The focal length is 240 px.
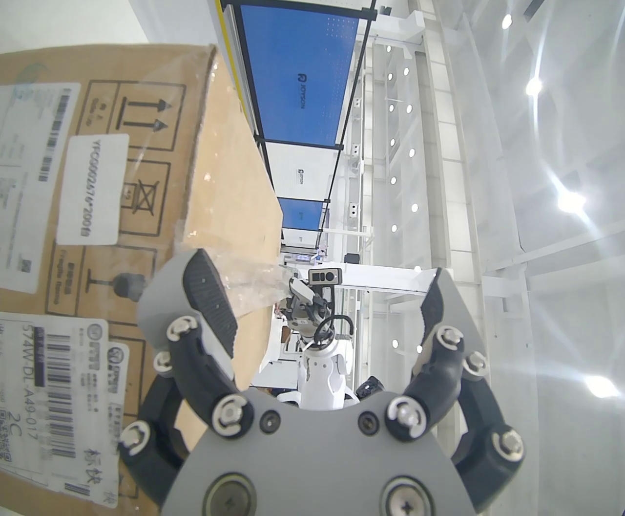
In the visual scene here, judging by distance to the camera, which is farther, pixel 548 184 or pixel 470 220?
pixel 470 220

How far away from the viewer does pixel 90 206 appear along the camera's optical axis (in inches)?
3.76

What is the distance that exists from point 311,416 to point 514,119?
18.743ft

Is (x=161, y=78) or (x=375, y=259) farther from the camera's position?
(x=375, y=259)

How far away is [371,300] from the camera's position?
649.4 cm

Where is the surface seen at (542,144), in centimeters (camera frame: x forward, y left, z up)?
(344.5, -355.8, 181.0)

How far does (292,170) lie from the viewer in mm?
3495

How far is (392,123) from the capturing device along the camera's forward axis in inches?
270.91

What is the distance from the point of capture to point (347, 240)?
6586 mm

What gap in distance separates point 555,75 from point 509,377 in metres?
5.017

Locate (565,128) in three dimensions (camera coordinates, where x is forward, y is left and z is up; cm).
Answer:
(308.4, -365.2, 192.1)

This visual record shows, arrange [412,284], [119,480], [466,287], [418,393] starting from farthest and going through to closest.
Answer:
1. [412,284]
2. [466,287]
3. [119,480]
4. [418,393]

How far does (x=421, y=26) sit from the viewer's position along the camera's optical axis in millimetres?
5291

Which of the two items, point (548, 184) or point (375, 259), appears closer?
point (548, 184)

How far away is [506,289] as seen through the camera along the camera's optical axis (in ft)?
13.476

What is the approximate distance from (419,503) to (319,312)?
35.4 centimetres

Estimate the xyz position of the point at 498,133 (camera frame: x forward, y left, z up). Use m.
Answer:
(4.189, -3.378, 2.339)

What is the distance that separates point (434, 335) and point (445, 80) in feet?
23.674

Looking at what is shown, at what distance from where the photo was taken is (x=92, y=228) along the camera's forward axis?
0.095 m

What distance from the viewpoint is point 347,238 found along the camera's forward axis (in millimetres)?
6592

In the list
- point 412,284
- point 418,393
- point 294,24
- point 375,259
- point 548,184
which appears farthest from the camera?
point 375,259

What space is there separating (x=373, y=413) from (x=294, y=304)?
0.352m

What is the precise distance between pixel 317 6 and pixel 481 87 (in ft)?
15.423
